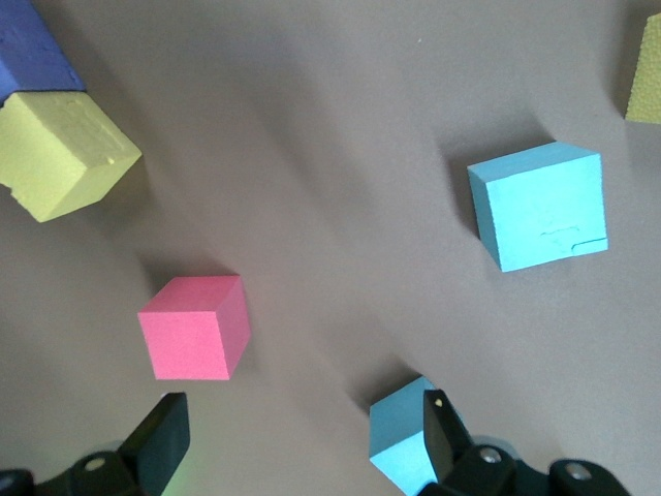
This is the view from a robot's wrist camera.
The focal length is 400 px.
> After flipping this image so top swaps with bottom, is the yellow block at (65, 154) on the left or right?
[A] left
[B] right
A
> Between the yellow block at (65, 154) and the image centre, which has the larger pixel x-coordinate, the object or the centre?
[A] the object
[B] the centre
B
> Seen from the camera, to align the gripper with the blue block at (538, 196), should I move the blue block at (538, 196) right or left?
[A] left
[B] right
A
